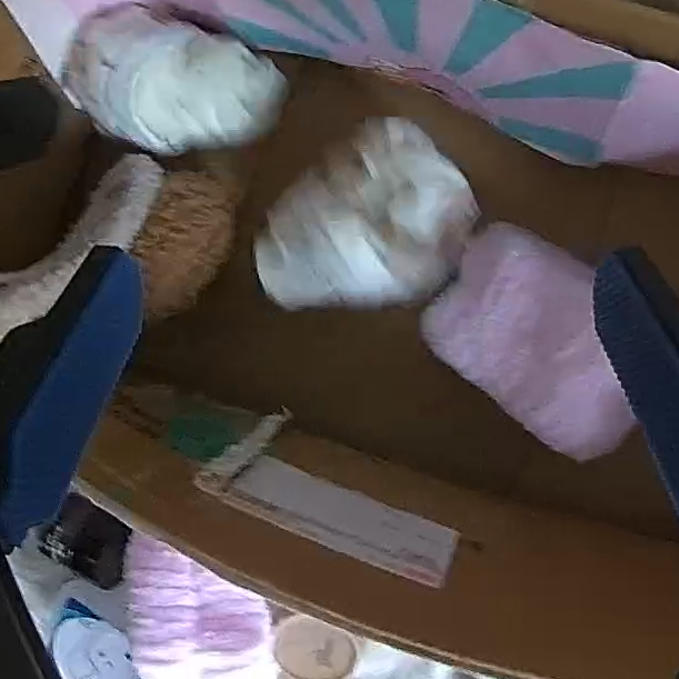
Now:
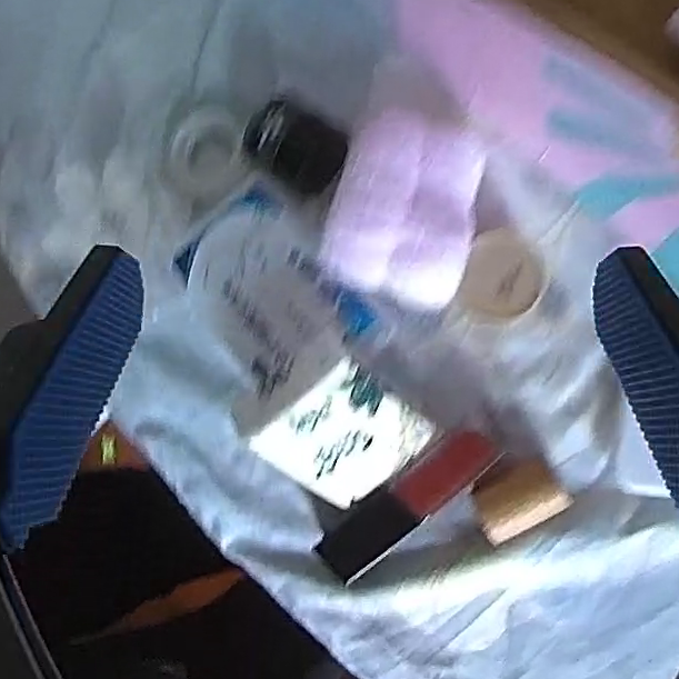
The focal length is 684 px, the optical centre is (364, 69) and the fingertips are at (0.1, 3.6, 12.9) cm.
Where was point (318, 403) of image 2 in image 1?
out of view
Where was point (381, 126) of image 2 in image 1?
[140, 555]
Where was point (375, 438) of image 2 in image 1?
out of view
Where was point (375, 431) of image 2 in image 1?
out of view
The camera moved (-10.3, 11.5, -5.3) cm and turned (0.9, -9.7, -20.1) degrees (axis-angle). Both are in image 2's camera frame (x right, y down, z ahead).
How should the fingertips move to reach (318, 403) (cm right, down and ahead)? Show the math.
In image 1: out of view, so can't triangulate
Estimated depth: about 19.3 cm
Right of the camera: about -1.4 cm
Down from the camera: about 10.3 cm
Offset = (right, down, depth) - fingertips = (-1.4, 10.3, 19.3) - (0.1, 3.6, 12.9) = (-1.5, 6.7, 6.4) cm
If I closed now, would that point be between the fingertips? no
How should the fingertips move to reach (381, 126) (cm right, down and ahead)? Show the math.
In image 1: (140, 555)
Lens distortion: too large to triangulate
Estimated depth: about 24.3 cm
Right of the camera = (x - centre x) * depth / focal length = (381 - 364) * 24.3 / 684 = 0.6 cm
Down from the camera = (y - centre y) * depth / focal length = (126 - 69) * 24.3 / 684 = 2.0 cm
Offset = (right, down, depth) - fingertips = (0.6, 2.0, 24.3) - (0.1, 3.6, 12.9) = (0.5, -1.6, 11.4) cm
If I closed now, would that point be between the fingertips? no
